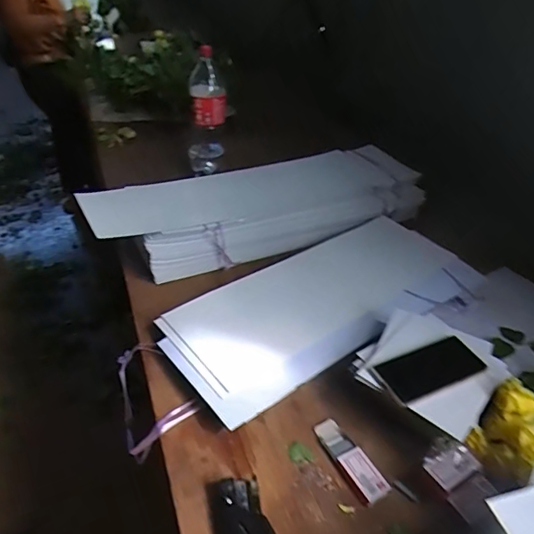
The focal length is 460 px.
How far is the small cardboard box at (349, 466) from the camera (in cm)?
64.0
